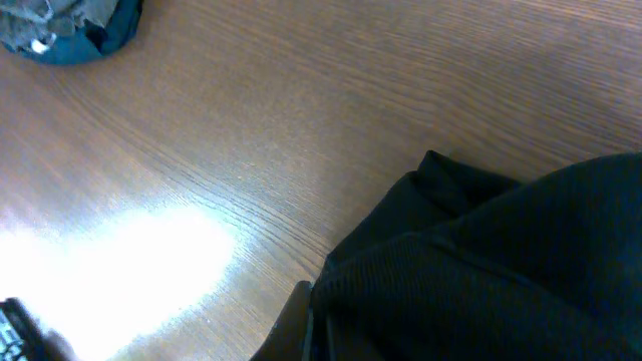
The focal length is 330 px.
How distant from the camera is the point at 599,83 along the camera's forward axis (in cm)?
21.7

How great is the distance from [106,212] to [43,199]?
0.503 ft

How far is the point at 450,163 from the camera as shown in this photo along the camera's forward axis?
0.811ft

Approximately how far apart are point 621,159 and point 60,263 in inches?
23.96

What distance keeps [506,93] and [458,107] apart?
0.109 ft

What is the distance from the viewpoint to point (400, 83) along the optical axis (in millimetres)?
272

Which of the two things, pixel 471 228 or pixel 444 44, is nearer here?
pixel 471 228

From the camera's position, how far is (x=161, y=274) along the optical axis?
0.37 metres

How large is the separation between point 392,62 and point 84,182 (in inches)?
17.04

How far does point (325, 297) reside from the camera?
8.1cm

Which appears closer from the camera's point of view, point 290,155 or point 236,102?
point 290,155

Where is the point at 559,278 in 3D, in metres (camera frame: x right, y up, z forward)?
(0.127, -0.052, 0.169)

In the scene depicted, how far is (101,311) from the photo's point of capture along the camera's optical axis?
41.2cm

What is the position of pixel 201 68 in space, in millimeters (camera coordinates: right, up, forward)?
(-132, 125, 367)

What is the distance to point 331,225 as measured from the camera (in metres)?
0.29

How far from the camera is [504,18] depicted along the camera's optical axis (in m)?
0.24

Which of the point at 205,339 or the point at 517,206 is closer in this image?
the point at 517,206
